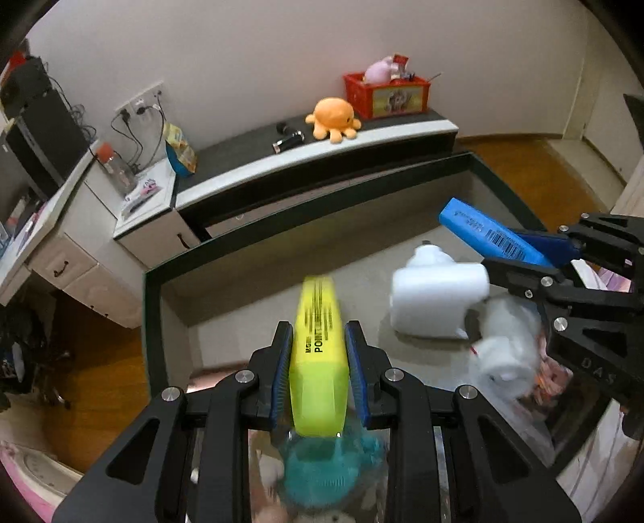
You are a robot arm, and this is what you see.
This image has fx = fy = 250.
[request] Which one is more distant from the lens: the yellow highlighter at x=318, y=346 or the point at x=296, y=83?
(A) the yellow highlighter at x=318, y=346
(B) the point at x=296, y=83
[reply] B
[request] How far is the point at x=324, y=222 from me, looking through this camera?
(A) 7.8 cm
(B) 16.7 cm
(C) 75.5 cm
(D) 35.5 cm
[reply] B
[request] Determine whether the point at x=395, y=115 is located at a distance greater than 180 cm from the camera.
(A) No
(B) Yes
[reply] A
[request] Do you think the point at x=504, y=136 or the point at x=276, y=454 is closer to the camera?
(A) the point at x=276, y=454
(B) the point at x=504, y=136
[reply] A
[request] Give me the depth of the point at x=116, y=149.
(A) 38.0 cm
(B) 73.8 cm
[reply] B
